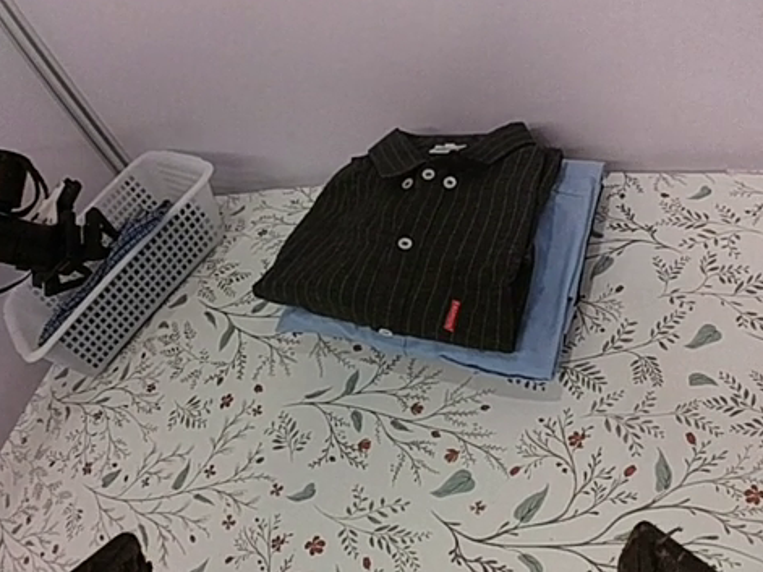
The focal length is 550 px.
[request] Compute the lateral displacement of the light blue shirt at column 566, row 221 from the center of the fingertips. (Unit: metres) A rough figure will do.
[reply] Right 0.16 m
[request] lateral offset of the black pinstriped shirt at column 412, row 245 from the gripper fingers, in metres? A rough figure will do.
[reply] Right 0.03 m
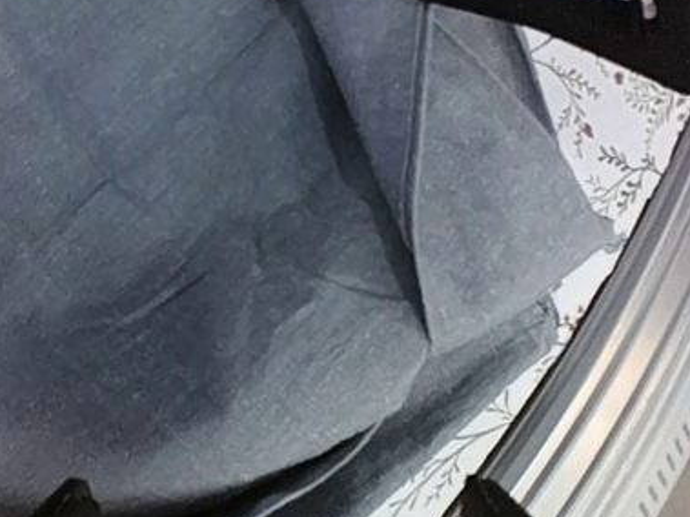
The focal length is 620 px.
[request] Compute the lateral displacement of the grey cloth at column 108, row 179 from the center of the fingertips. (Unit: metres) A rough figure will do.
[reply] Left 0.05 m
